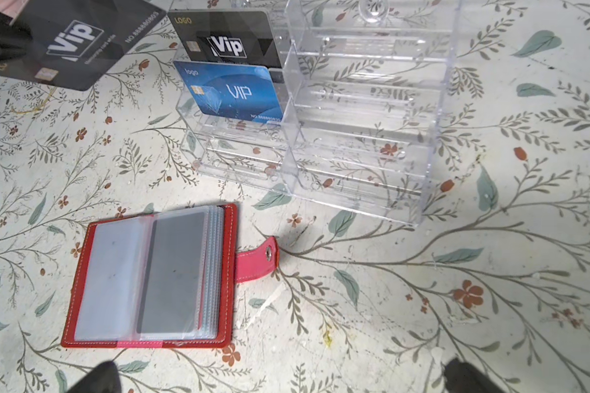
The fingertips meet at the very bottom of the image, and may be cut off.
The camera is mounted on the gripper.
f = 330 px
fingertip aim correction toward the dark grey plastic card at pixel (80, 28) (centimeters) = 9.6 left; 8.2 up
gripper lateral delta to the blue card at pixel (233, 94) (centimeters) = 4.5 left
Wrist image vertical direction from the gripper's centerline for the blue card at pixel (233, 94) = up
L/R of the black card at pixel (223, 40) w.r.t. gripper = left
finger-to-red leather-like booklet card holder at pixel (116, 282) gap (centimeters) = 23.6
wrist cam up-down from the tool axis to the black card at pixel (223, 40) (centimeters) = 7.3 up
